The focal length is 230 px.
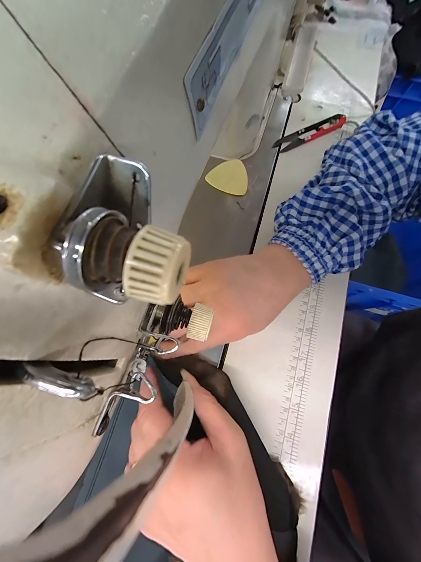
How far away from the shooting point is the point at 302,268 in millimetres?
212

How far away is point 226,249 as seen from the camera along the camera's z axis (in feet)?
1.109

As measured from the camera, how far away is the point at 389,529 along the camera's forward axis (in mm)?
204

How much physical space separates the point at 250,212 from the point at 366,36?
415mm

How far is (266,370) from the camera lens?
24.0 cm

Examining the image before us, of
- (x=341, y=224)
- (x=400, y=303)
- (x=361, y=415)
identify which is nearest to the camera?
(x=341, y=224)

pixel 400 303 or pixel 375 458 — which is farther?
pixel 400 303

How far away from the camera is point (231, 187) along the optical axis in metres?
0.296

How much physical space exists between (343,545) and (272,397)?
0.274 m

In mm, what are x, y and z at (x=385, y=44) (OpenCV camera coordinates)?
(315, -425, 415)

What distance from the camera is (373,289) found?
62.7 cm

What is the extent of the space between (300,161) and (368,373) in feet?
0.958

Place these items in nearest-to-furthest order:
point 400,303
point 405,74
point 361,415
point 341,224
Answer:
1. point 341,224
2. point 361,415
3. point 405,74
4. point 400,303

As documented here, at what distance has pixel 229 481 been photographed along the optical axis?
0.152 meters

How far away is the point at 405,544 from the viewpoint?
0.188 metres

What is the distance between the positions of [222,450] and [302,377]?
4.54 inches

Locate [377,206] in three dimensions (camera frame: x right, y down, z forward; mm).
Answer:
(151, -67, 209)

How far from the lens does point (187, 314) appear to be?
131 mm

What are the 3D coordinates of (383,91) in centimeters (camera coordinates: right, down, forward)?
(35.1, -38.5, 46.9)

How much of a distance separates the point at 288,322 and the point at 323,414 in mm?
94

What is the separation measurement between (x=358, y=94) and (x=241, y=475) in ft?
1.549

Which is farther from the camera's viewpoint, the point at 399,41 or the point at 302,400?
the point at 399,41

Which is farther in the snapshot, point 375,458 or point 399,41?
point 399,41
